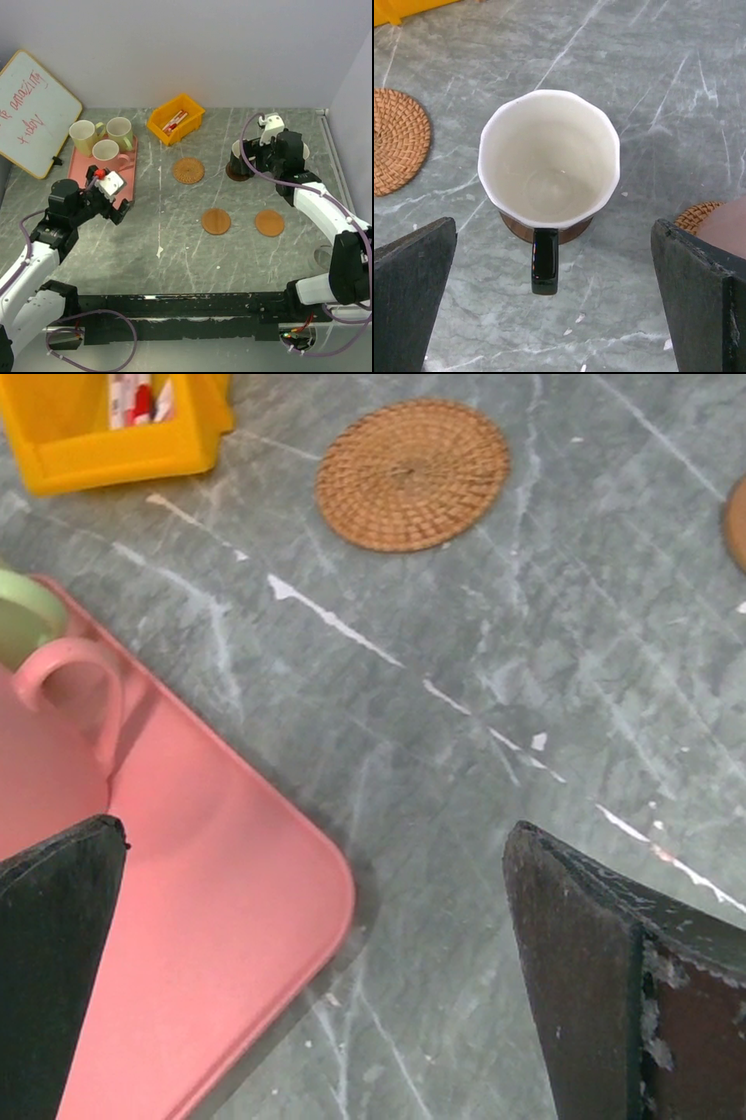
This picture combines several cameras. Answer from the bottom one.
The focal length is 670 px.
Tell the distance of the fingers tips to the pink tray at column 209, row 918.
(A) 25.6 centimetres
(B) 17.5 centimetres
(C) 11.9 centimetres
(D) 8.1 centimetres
B
